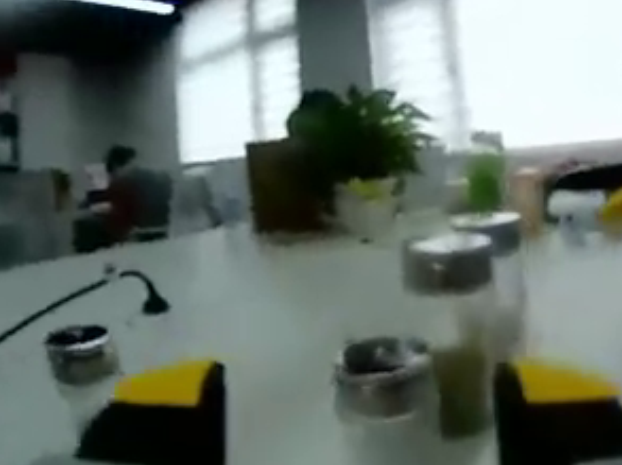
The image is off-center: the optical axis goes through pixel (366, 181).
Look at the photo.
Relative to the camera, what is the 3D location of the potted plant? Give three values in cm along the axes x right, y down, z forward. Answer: (-1.3, -6.6, 107.0)
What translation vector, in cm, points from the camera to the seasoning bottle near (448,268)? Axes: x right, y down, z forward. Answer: (4.6, 5.5, 23.7)
